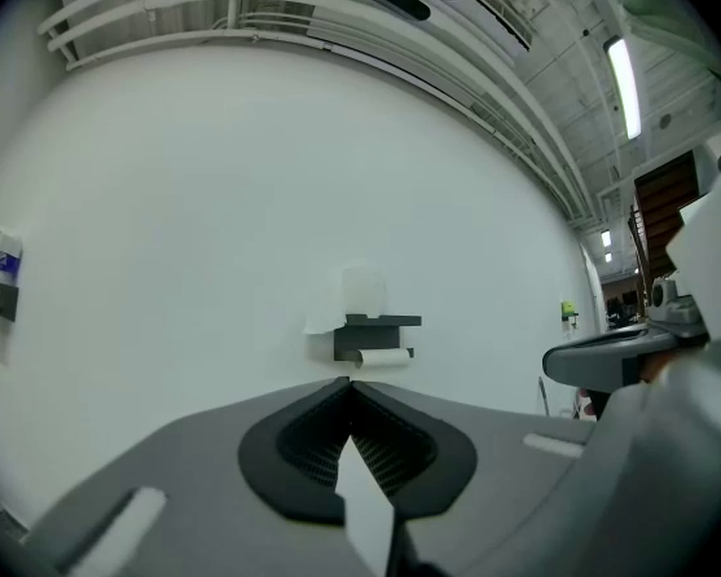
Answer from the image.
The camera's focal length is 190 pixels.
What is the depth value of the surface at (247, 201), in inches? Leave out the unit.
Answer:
16.2
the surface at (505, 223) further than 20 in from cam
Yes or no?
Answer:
Yes
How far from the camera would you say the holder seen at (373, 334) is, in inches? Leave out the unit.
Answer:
18.3
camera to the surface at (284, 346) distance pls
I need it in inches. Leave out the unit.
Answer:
15.2
